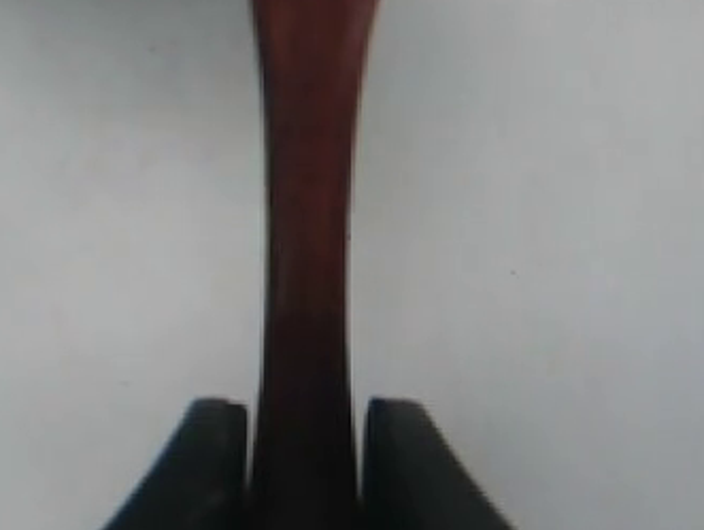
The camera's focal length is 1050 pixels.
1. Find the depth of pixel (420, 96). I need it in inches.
9.1 in
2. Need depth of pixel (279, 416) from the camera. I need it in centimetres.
10.1 cm
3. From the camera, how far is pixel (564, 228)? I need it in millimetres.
267 mm
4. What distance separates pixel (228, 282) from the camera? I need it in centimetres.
24.7 cm
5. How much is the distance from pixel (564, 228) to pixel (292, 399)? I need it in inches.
7.0 in
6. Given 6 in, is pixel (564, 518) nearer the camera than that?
No
